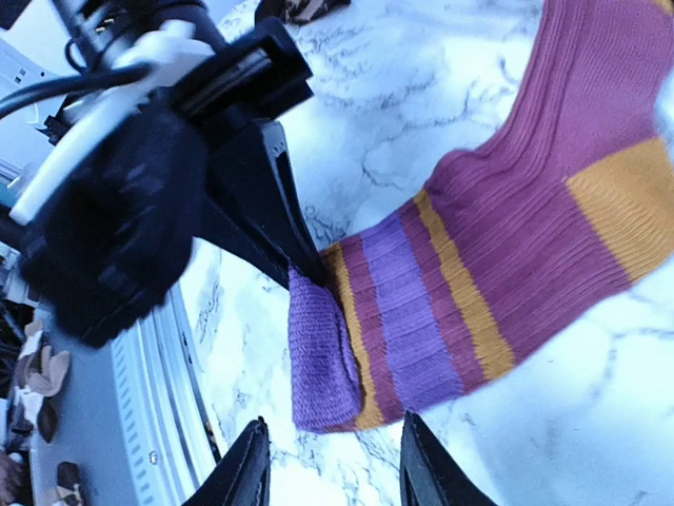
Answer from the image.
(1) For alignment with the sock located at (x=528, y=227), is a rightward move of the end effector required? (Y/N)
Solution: Y
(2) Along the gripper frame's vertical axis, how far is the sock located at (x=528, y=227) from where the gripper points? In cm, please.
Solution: up by 4.1 centimeters
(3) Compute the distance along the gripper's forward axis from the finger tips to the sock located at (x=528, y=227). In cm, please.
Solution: 5.3 centimeters
